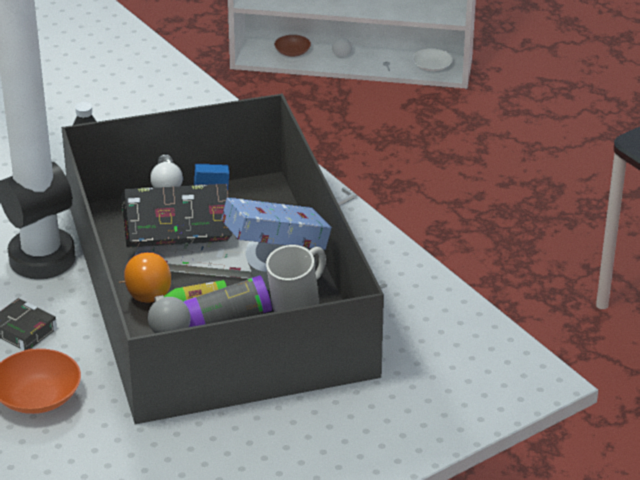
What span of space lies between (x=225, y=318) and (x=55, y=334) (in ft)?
0.97

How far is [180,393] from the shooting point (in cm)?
277.6

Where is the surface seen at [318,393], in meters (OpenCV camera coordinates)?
(-0.002, 0.242, 2.846)

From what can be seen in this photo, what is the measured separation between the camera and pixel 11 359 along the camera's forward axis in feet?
9.38

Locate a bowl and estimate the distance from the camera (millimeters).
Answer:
(38, 380), 2863 millimeters

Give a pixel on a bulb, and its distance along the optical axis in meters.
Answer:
[166, 173], 3.105 meters

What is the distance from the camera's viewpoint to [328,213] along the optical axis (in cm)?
302.4

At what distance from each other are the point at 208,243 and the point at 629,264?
155.5cm

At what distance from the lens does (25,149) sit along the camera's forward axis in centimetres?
294.1

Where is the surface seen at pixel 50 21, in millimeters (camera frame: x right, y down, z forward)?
(-564, -457, 3775)

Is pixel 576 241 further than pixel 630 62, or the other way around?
pixel 630 62

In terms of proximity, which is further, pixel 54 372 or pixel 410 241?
pixel 410 241

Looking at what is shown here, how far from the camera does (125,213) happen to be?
10.075ft

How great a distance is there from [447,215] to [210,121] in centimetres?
140.8

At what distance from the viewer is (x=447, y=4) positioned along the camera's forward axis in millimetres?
4979

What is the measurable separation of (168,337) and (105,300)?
23.6 centimetres

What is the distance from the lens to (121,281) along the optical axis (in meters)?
3.00

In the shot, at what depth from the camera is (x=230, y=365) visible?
9.091 feet

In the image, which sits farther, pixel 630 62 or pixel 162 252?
pixel 630 62
